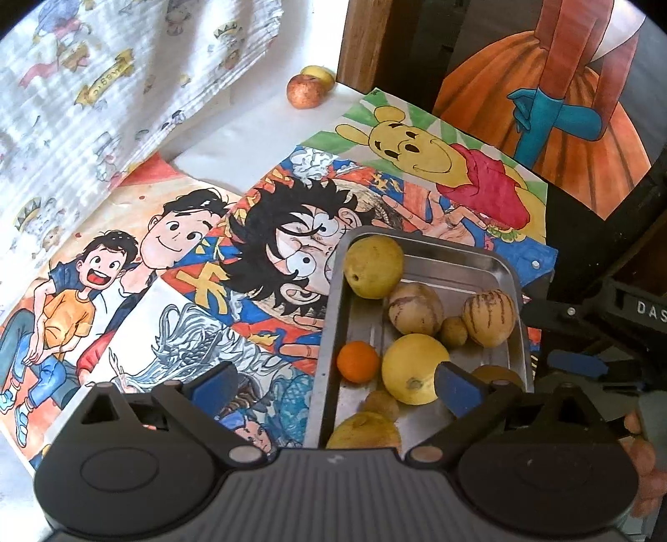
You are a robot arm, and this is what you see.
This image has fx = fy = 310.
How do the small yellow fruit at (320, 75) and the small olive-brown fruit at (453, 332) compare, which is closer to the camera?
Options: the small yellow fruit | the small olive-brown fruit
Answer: the small olive-brown fruit
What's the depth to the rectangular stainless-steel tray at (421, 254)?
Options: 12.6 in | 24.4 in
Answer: 12.6 in
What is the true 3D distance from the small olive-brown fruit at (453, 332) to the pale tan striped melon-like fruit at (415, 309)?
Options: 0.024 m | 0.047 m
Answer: 0.047 m
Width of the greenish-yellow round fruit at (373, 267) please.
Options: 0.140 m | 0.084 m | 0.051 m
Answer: 0.051 m
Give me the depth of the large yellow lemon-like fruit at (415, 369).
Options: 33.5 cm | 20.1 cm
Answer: 20.1 cm
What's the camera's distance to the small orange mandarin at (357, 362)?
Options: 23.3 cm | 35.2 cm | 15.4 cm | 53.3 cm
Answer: 23.3 cm
